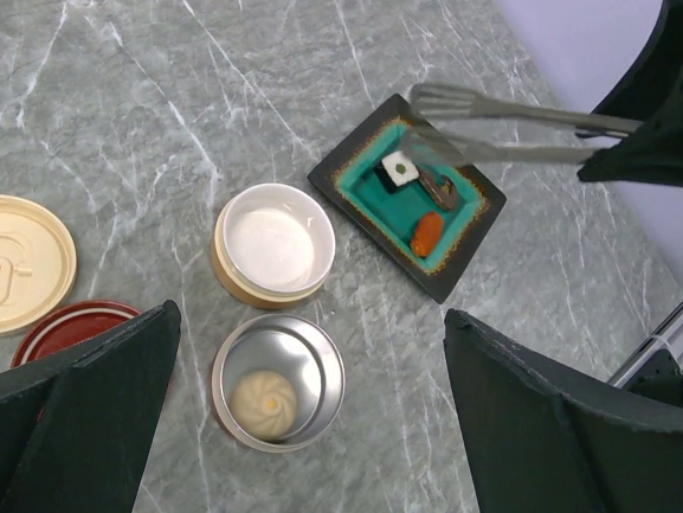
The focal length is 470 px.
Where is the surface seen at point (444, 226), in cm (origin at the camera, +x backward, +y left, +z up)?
(-57.7, -12.7, 3.6)

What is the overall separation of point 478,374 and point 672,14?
32.2 centimetres

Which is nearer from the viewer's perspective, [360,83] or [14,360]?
[14,360]

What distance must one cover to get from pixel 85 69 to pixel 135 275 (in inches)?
8.93

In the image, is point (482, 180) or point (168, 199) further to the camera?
point (482, 180)

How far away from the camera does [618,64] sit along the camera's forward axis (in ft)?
2.519

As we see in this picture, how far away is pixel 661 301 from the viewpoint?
73.2cm

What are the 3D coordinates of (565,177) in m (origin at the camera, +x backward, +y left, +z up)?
(-0.740, -0.354, 0.125)

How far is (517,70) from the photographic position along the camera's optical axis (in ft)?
2.589

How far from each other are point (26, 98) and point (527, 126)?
67.5cm

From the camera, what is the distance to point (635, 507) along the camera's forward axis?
2.36 inches

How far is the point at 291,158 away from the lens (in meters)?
0.532

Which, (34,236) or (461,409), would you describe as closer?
(461,409)

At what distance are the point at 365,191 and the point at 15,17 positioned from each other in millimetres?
400

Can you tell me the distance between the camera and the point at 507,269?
0.614 metres

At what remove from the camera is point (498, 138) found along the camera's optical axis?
27.68 inches

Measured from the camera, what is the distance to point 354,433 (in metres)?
0.449
